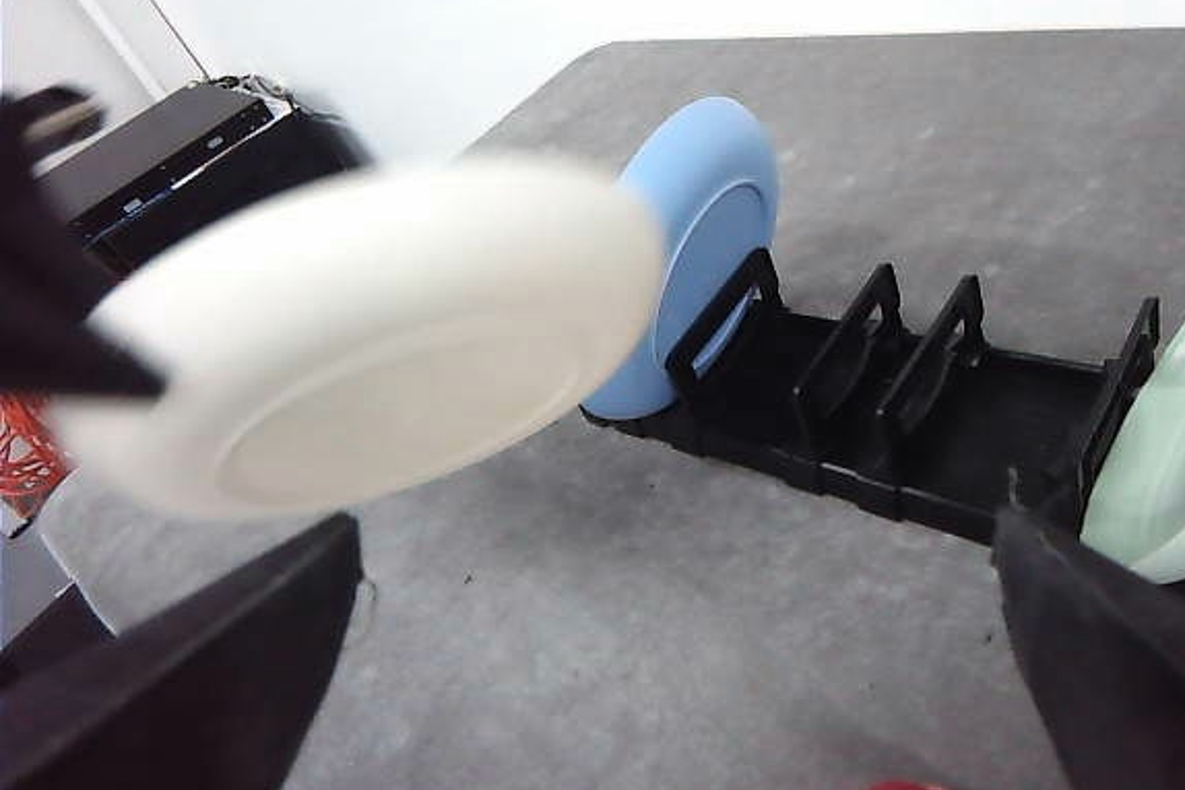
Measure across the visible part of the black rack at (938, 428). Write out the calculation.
Actual size ~ 22.9 cm
Edges: (667, 370), (1118, 427)
Apparent size = sqrt((1118 - 667)**2 + (427 - 370)**2) = 455 px
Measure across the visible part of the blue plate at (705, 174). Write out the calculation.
Actual size ~ 17.5 cm
Edges: (665, 404), (713, 98)
Apparent size = sqrt((713 - 665)**2 + (404 - 98)**2) = 310 px
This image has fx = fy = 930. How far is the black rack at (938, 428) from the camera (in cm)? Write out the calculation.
Depth = focal length * actual size / apparent size = 930 * 22.9 / 455 = 46.8 cm
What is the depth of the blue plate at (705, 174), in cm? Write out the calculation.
Depth = focal length * actual size / apparent size = 930 * 17.5 / 310 = 52.5 cm
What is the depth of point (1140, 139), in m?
0.63
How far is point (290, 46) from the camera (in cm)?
165.6
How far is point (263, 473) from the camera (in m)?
0.30
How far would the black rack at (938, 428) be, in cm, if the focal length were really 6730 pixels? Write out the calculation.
Depth = focal length * actual size / apparent size = 6730 * 22.9 / 455 = 338.7 cm
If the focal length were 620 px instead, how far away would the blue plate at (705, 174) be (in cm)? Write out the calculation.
Depth = focal length * actual size / apparent size = 620 * 17.5 / 310 = 35.0 cm
